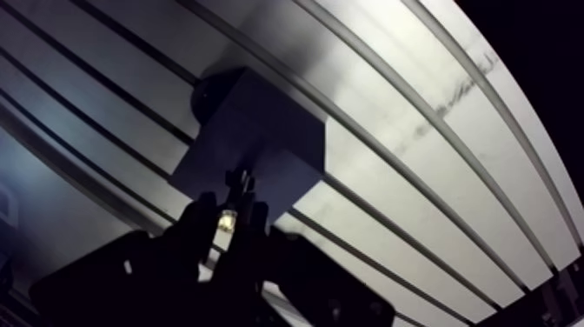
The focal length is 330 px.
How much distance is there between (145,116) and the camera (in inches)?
10.52

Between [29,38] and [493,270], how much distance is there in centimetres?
56.5

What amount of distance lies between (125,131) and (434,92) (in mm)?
265

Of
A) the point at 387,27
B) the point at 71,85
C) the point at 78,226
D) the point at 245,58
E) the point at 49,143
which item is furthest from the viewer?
the point at 78,226

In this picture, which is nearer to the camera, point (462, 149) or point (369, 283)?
point (462, 149)

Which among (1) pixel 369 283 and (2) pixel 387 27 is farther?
(1) pixel 369 283

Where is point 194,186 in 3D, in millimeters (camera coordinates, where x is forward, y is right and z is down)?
(212, -62, 9)

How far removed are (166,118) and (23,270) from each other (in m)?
0.485

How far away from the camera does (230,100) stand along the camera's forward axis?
0.186m

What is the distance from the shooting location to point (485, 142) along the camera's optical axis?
0.806 ft

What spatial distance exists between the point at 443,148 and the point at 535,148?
97 mm

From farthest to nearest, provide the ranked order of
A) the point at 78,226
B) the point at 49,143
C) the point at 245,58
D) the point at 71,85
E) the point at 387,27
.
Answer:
the point at 78,226 > the point at 49,143 > the point at 71,85 > the point at 245,58 > the point at 387,27

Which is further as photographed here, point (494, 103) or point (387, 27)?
point (494, 103)

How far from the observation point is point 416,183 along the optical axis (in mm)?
285

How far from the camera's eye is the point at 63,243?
376 millimetres

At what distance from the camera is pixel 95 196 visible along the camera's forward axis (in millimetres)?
317

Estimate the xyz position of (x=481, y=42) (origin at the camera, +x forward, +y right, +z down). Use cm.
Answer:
(20.1, 14.2, -9.6)

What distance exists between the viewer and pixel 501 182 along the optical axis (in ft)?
0.869

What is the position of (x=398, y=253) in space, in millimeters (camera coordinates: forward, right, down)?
(328, 115, 85)

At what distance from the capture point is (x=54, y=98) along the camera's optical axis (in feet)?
0.865

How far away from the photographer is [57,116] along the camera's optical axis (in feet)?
0.902

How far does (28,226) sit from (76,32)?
314 mm

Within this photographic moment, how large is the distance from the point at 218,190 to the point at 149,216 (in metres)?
0.173
